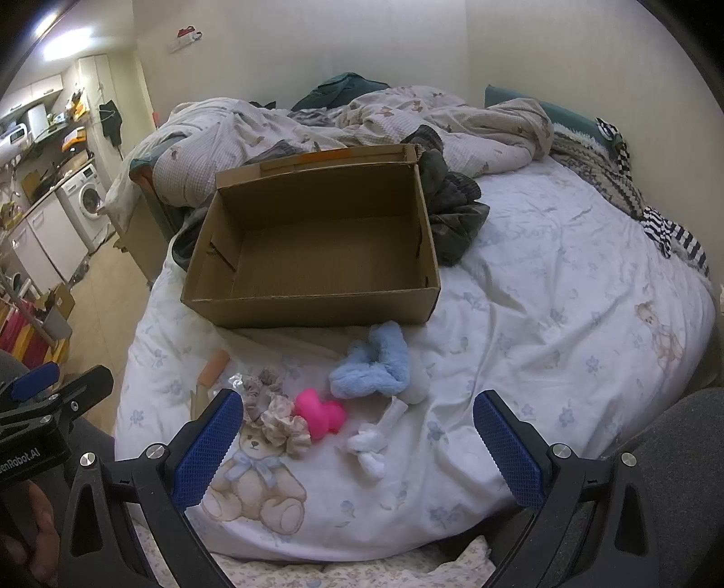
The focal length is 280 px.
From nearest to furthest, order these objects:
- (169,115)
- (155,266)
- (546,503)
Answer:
1. (546,503)
2. (155,266)
3. (169,115)

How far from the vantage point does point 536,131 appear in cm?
61.8

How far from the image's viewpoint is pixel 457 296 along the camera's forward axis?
36.0 cm

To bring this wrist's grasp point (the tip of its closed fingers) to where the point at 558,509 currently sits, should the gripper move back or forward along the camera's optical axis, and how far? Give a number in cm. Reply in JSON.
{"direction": "back", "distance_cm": 8.8}

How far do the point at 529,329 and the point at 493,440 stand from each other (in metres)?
0.268

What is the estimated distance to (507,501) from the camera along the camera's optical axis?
0.190 metres

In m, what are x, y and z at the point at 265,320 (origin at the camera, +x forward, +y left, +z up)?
(0.319, 0.113, -0.008)

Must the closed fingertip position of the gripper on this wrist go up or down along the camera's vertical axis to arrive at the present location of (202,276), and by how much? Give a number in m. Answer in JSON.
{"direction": "up", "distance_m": 0.083}

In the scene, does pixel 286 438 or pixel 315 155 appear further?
pixel 315 155

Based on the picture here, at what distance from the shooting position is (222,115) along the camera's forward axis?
811mm

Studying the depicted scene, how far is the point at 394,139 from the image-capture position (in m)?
0.500

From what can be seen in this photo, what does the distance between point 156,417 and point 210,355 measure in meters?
0.114

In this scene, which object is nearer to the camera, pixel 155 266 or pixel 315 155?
pixel 315 155

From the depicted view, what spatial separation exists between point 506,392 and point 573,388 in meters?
0.089

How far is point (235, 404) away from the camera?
0.338 ft

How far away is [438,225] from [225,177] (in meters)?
0.335

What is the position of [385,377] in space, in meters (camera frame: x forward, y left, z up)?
(0.243, -0.023, -0.057)

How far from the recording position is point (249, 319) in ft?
1.036

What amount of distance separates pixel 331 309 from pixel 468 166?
52.0 centimetres

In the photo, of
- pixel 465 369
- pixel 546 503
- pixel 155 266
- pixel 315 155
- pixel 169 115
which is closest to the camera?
pixel 546 503

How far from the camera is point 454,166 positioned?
538 millimetres

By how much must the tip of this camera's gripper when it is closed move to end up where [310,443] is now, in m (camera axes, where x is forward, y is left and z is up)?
(0.099, 0.046, -0.080)

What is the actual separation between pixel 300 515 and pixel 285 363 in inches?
6.68

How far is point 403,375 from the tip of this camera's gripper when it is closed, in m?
0.126

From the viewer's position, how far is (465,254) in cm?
40.5

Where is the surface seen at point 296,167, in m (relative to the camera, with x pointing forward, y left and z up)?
(0.477, 0.123, 0.284)

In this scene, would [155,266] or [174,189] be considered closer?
[174,189]
